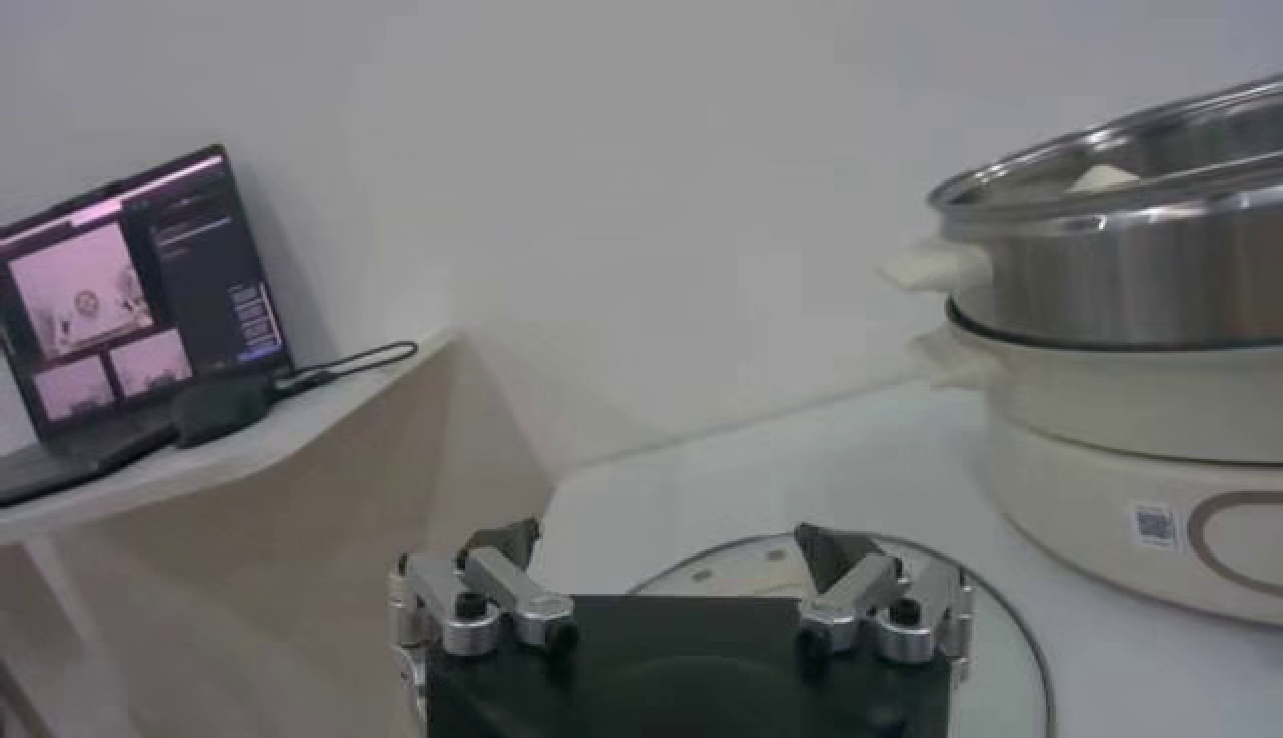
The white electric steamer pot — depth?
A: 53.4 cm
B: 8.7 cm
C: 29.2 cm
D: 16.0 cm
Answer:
C
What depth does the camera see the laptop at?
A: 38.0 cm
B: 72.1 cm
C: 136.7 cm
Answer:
B
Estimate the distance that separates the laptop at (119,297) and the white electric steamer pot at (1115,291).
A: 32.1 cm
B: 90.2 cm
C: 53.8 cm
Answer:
B
